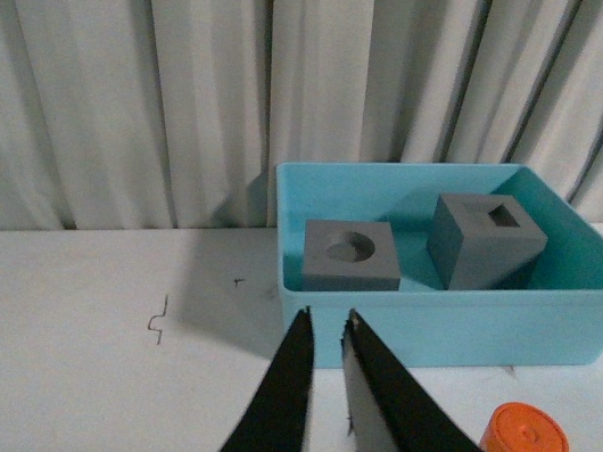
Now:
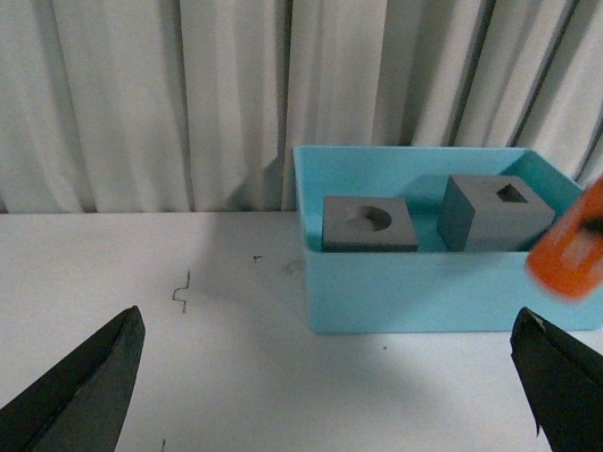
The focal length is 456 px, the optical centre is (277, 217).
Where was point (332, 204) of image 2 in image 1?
[314, 230]
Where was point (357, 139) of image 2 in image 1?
[344, 154]
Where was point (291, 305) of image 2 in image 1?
[271, 334]
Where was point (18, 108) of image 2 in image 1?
out of view
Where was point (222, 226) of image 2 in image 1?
[204, 244]
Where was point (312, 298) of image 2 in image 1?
hidden
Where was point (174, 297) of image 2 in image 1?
[150, 326]
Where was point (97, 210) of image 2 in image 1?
[76, 226]
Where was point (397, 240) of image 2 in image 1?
[379, 273]
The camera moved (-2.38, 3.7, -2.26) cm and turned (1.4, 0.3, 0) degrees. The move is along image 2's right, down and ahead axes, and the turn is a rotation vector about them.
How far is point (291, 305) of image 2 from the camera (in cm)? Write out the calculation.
Same point in image 1: (271, 334)
Lens distortion: small
With the camera's turn undone = (271, 334) rotated by (-1.4, -0.3, 0) degrees = (269, 346)
Parallax in y = 346 − 305 = 41 px
Pixels from centre = 346 − 217 = 129 px
Depth = (focal length × move down − pixels from centre × move ahead) / parallax = (456 × 3.7 − 129 × (-2.26)) / 41 = (1687.2 − (-291.54)) / 41 = 1978.74 / 41 = 48.3 cm
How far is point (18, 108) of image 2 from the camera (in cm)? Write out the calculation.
Same point in image 1: out of view, so can't triangulate
Depth ≈ 52.8 cm
